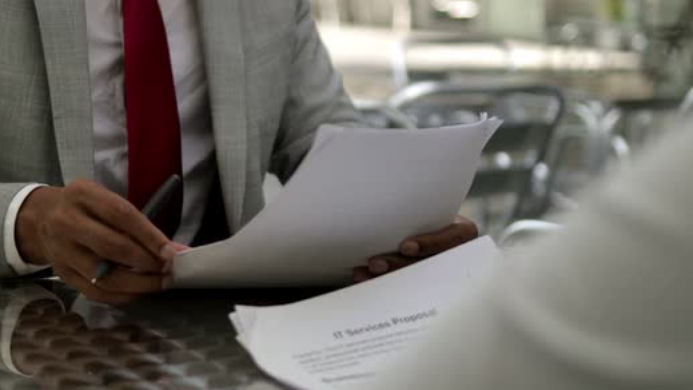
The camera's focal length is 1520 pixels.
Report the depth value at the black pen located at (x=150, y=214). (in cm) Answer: 133.3 cm from the camera.
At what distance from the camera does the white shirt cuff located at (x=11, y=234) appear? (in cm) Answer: Close to 139.8 cm.
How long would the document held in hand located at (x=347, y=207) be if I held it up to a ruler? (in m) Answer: 0.299 m or so.
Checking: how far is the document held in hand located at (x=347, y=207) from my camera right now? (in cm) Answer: Depth: 125.2 cm.
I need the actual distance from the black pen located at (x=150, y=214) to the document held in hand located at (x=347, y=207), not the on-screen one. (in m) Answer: My estimate is 0.189 m.
